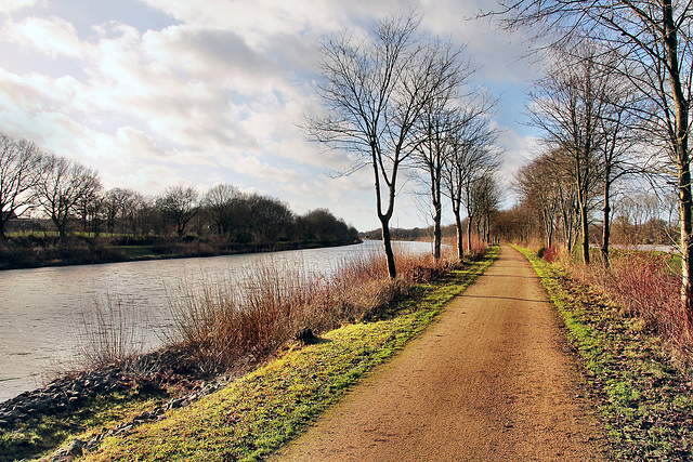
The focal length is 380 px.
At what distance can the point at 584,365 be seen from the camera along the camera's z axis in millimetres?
5195

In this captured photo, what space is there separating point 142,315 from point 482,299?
449 inches

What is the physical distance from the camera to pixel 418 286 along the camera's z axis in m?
13.2

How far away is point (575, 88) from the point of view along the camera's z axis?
468 inches

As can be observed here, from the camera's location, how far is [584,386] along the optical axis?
14.8 ft

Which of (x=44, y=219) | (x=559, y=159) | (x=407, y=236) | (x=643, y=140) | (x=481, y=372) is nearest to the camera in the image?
(x=481, y=372)

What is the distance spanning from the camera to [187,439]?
374 cm

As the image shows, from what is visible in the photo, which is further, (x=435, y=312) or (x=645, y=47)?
(x=435, y=312)

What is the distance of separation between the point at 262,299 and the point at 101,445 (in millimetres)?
5210

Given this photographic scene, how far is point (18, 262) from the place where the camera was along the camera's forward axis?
119 ft

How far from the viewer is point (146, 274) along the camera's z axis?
2833cm

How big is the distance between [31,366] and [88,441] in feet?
18.8

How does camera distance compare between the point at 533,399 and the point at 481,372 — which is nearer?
the point at 533,399

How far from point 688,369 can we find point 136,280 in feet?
86.4

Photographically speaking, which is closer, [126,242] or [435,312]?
[435,312]

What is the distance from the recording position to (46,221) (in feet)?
168

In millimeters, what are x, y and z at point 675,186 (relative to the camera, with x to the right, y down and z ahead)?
(5019, -678, 5812)

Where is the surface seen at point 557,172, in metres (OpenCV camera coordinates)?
(9.04, -2.51, 16.33)

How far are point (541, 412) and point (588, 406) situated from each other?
21.7 inches

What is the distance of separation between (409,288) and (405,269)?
7.26 ft

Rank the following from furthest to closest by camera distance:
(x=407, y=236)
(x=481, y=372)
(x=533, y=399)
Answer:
(x=407, y=236) > (x=481, y=372) > (x=533, y=399)

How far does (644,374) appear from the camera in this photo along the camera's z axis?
466 centimetres

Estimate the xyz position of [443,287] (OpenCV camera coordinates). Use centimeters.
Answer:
(330, 192, 1298)
